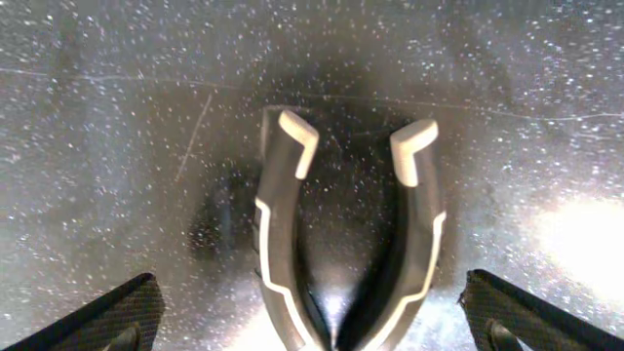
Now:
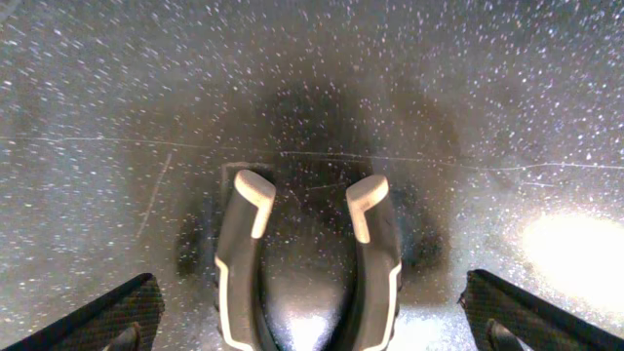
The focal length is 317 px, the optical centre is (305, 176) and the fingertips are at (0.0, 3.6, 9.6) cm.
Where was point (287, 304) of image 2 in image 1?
[323, 254]
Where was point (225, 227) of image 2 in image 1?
[268, 168]
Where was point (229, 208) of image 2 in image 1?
[273, 147]
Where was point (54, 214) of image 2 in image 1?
[95, 156]
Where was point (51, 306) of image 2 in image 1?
[92, 247]
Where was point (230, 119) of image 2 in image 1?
[273, 59]
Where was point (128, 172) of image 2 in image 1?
[167, 113]
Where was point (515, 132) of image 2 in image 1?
[573, 78]
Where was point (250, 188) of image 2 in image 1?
[295, 126]
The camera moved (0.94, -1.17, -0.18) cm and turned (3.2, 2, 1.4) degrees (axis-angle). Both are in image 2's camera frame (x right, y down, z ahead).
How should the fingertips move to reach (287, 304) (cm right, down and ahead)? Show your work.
In image 1: (323, 254)
Lens distortion: small
Corrected for the turn = (323, 254) rotated by (-3.2, -2, -1.4) degrees = (314, 273)
Disparity in y = 273 - 304 = -31 px
Pixels from centre = 273 - 176 = 97 px
Depth = (focal length * move down - pixels from centre * move ahead) / disparity = (317 * (-1.17) - 97 * (-0.18)) / (-31) = (-370.89 - (-17.46)) / (-31) = -353.43 / (-31) = 11.4 cm
Right of the camera = (x - centre x) * depth / focal length = (287 - 305) * 11.4 / 317 = -0.6 cm
Down from the camera = (y - centre y) * depth / focal length = (304 - 176) * 11.4 / 317 = 4.6 cm
Offset = (right, down, depth) - fingertips = (-0.6, 4.6, 11.4) - (0.0, 3.6, 9.6) = (-0.6, 1.0, 1.8) cm
Would closing now pinch that exact spot? maybe
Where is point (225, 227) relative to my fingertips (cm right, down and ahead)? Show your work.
In image 1: (268, 168)
Lens distortion: small
Corrected for the turn = (268, 168) rotated by (-3.2, -2, -1.4) degrees = (257, 187)
Disparity in y = 187 - 227 = -40 px
Pixels from centre = 187 - 176 = 11 px
Depth = (focal length * move down - pixels from centre * move ahead) / disparity = (317 * (-1.17) - 11 * (-0.18)) / (-40) = (-370.89 - (-1.98)) / (-40) = -368.91 / (-40) = 9.2 cm
Right of the camera = (x - centre x) * depth / focal length = (225 - 305) * 9.2 / 317 = -2.3 cm
Down from the camera = (y - centre y) * depth / focal length = (227 - 176) * 9.2 / 317 = 1.5 cm
Offset = (right, down, depth) - fingertips = (-2.3, 1.5, 9.2) - (0.0, 3.6, 9.6) = (-2.3, -2.1, -0.4) cm
Would closing now pinch that exact spot? no
